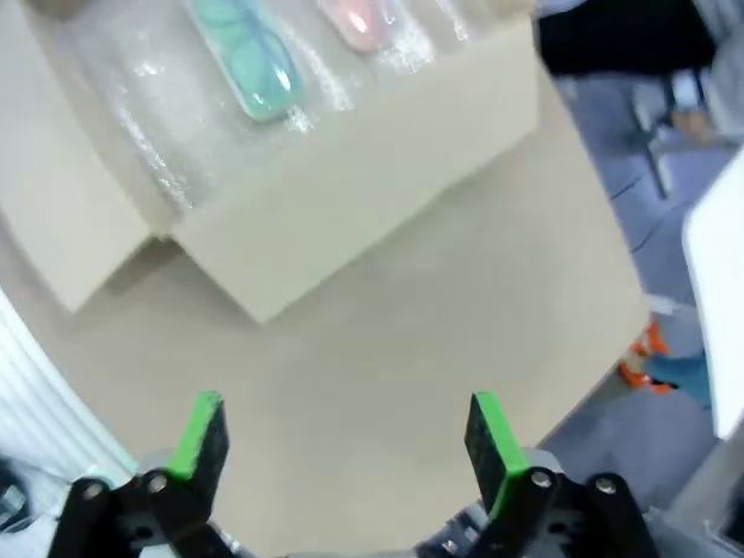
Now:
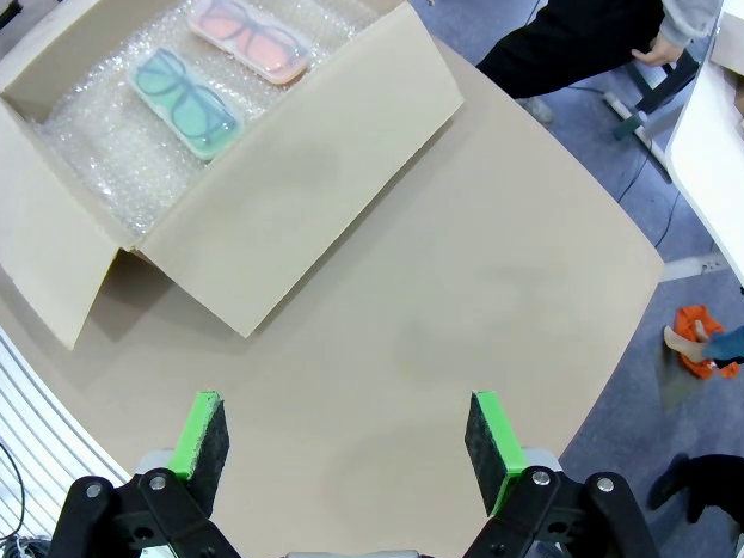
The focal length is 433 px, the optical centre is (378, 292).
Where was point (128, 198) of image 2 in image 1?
[155, 140]
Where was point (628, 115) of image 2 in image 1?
[647, 126]
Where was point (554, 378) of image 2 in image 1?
[527, 405]
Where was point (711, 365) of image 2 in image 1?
[644, 378]
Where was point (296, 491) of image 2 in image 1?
[278, 467]
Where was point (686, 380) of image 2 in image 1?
[617, 384]
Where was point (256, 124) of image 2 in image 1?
[338, 121]
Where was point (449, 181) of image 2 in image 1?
[496, 203]
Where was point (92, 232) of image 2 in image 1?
[123, 207]
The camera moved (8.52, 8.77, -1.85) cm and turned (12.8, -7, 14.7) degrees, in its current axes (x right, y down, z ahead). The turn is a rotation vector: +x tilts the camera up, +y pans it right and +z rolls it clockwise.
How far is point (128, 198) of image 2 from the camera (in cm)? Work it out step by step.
Match in image 1: (155, 140)
Lens distortion: too large to triangulate
Depth ≈ 37.8 cm
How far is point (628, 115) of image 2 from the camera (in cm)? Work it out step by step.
Match in image 1: (647, 126)
Lens distortion: too large to triangulate
Depth ≈ 161.6 cm
